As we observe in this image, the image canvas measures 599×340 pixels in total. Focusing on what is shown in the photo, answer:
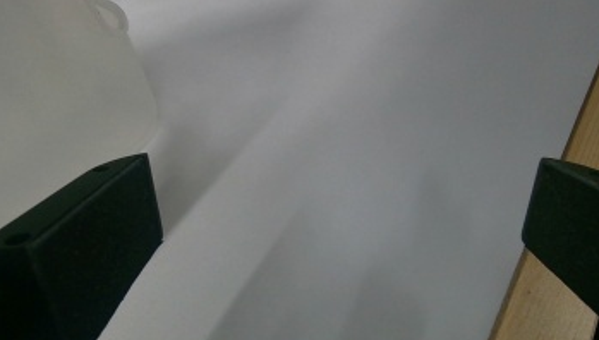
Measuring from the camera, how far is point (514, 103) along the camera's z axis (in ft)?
0.546

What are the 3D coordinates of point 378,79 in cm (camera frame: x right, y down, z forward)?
(3.9, -4.4, 18.1)

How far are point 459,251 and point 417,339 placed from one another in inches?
1.37

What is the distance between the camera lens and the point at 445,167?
150 millimetres

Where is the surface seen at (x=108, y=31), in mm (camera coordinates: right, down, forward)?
(-64, -47, 129)

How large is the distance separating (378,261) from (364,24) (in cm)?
13.6

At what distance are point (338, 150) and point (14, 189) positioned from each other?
0.116m

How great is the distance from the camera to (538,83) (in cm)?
17.2

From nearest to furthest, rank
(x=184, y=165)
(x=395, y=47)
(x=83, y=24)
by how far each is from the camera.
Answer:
(x=83, y=24) → (x=184, y=165) → (x=395, y=47)

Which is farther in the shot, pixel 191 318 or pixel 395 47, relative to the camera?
pixel 395 47

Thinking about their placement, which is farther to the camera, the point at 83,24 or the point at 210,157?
the point at 210,157

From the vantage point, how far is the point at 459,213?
0.138 m

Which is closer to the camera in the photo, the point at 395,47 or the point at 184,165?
the point at 184,165

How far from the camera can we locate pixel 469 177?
147 mm

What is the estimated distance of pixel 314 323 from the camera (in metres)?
0.120

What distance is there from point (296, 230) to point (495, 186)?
80 millimetres

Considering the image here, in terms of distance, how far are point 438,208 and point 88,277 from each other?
117 mm

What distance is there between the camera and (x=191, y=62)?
198 mm

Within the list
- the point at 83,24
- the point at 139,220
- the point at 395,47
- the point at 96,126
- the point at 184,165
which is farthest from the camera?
the point at 395,47

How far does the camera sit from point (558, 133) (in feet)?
0.510

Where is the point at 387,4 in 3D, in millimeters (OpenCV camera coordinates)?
(51, -96, 214)

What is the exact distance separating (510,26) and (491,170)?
0.097 metres

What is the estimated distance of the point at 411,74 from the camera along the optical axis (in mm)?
182
